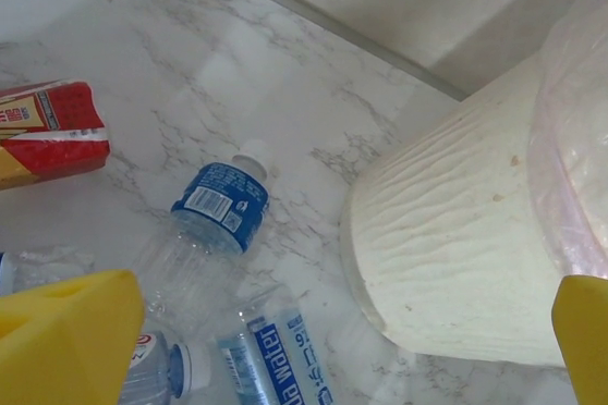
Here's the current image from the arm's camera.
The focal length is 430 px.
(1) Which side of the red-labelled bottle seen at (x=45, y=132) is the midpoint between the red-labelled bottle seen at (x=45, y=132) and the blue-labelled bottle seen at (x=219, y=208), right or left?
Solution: Right.
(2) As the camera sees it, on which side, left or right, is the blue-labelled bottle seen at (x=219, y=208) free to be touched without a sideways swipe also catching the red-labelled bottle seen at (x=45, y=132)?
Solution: Right.
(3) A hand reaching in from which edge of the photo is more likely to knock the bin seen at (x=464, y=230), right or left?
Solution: Right.
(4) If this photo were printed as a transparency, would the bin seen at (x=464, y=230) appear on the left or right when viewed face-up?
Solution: Right.
